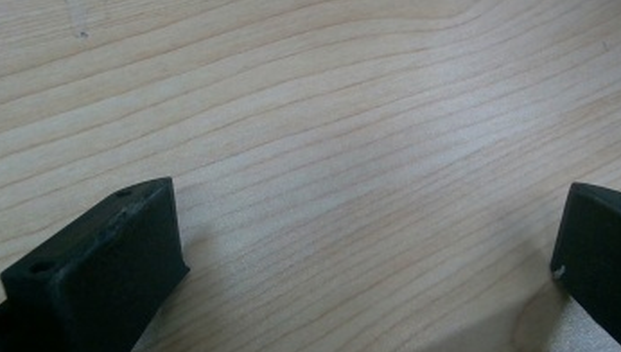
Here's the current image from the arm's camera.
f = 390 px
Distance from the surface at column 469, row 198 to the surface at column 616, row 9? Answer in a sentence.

The real-world distance between the surface at column 616, row 9 and the surface at column 469, row 198 is approximately 9.5 centimeters.

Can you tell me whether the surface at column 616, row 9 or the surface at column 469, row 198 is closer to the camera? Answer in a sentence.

Checking the surface at column 616, row 9 against the surface at column 469, row 198, the one with less depth is the surface at column 469, row 198.

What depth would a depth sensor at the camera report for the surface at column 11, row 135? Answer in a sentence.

The distance from the camera to the surface at column 11, row 135 is 11.7 centimeters.

